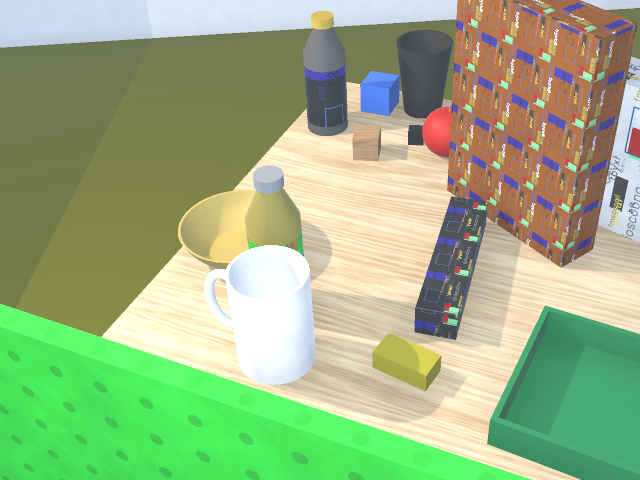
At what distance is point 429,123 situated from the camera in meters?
1.113

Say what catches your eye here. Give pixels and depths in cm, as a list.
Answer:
- block (407, 361): 82.6 cm
- mug (272, 322): 78.7 cm

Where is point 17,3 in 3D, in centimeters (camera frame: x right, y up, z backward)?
(-119.8, 93.7, -333.3)

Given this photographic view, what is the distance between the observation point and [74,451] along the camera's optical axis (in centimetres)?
71.4

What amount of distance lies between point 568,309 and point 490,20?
0.319 meters

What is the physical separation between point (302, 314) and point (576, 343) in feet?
0.942

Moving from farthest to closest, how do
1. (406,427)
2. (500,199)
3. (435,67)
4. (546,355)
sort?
(435,67) > (500,199) > (546,355) > (406,427)

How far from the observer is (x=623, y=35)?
797mm

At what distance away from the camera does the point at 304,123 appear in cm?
123.0

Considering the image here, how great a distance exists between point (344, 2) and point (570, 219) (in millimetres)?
2640

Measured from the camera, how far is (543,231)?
955 mm

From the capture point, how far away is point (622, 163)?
944 millimetres

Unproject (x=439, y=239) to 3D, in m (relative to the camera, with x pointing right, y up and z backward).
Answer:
(0.135, 0.001, -0.948)

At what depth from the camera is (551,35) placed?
2.713ft

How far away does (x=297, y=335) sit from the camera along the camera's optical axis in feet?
2.661

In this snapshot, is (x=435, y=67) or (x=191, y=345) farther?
(x=435, y=67)

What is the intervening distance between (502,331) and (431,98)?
436 millimetres

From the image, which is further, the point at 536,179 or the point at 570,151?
the point at 536,179
